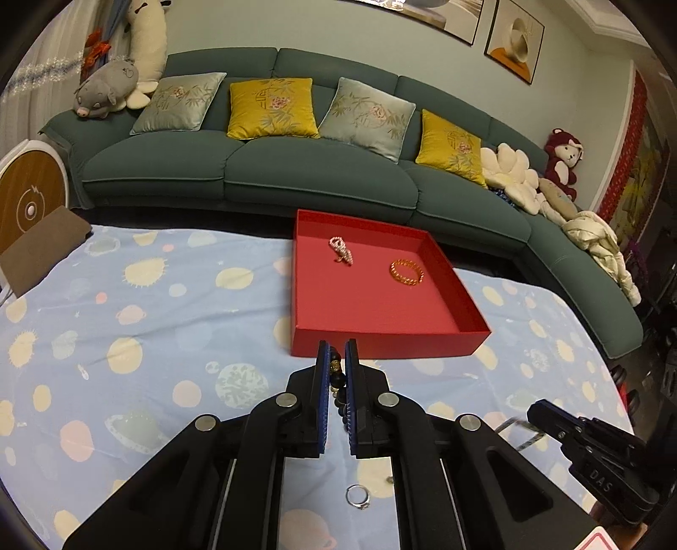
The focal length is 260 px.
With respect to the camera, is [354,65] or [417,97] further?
[417,97]

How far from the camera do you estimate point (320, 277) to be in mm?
368

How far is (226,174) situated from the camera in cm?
77.2

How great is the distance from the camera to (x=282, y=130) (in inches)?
38.95

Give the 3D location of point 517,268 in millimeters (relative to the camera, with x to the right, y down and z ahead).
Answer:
(938, -82, 1157)

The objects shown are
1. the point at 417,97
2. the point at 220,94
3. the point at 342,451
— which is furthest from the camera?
the point at 417,97

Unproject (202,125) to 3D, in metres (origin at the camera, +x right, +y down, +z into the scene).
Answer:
(-0.679, -0.784, 0.988)

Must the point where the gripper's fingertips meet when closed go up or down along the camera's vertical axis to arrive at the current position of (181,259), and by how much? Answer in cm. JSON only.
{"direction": "up", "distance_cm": 7.1}

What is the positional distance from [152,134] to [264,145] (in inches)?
22.53

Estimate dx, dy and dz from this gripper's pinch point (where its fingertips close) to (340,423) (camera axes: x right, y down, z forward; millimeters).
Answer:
(1, 93, 87)

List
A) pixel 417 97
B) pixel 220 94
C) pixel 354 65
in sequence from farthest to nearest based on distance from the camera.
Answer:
1. pixel 417 97
2. pixel 354 65
3. pixel 220 94

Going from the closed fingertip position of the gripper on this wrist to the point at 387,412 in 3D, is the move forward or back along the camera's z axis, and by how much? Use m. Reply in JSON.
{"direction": "back", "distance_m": 0.063}

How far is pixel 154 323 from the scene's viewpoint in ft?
0.78

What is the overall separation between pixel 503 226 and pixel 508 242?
0.09 m

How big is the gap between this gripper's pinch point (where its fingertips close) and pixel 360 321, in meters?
0.19

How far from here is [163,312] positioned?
25.5 centimetres

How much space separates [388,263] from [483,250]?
2.908ft

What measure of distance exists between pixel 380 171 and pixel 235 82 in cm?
91.7

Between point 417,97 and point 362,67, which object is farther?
point 417,97

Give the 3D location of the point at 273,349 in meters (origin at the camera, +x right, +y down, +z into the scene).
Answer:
(-0.069, 0.067, 0.262)

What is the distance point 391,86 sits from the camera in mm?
1181

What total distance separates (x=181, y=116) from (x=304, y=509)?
136.8 cm

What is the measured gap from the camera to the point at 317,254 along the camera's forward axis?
40.7 centimetres

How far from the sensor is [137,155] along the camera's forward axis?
2.228 feet

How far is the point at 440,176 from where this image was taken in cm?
105.5

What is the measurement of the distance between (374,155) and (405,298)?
889 mm

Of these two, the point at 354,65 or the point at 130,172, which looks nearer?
the point at 130,172
